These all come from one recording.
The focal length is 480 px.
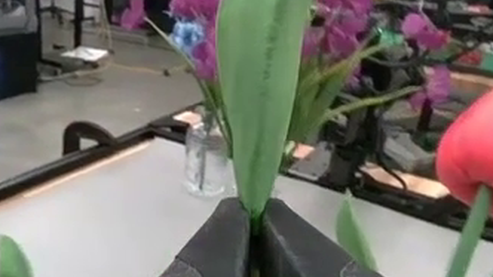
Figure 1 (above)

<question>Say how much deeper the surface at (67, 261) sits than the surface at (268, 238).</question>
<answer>~0.446 meters</answer>
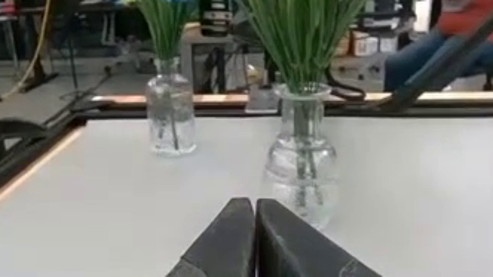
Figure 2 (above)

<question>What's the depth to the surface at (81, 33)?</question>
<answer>~4.786 meters</answer>
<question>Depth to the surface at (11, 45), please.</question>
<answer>~4.919 meters</answer>
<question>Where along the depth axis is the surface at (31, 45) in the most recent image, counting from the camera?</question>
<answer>~4.723 meters</answer>
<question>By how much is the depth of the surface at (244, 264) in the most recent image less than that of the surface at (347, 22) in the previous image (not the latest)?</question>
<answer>0.297 meters</answer>
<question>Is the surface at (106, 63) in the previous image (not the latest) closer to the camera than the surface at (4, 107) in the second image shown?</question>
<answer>no</answer>
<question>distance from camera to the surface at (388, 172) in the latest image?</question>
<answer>~0.579 meters</answer>
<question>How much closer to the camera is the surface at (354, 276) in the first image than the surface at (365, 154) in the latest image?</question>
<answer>0.559 meters</answer>
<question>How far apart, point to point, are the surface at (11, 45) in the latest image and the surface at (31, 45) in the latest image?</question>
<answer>~0.379 meters</answer>
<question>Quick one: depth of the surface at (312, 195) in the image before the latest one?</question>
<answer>~0.745 meters</answer>
